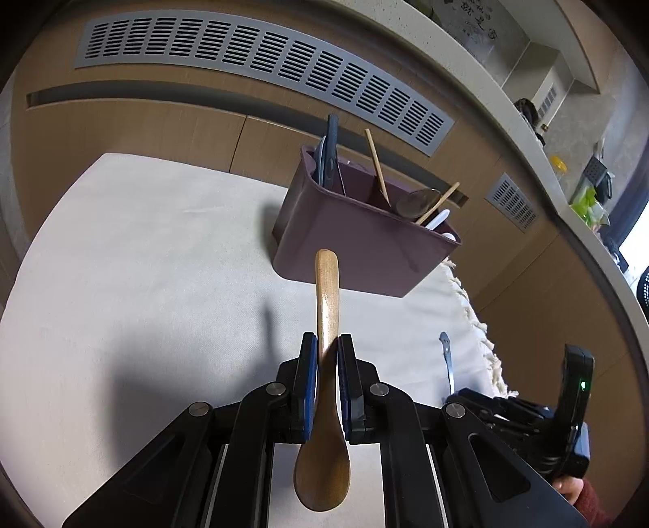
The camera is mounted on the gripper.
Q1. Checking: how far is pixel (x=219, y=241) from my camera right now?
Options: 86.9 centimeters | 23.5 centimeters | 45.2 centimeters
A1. 23.5 centimeters

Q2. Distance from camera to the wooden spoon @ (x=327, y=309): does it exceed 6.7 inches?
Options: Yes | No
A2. No

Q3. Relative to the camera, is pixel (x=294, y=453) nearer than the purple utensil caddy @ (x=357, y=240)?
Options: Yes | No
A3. Yes

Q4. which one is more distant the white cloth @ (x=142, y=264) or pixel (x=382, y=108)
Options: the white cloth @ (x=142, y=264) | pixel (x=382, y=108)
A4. pixel (x=382, y=108)

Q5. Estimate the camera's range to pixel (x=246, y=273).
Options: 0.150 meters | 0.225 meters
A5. 0.225 meters

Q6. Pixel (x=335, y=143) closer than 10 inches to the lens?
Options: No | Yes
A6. Yes

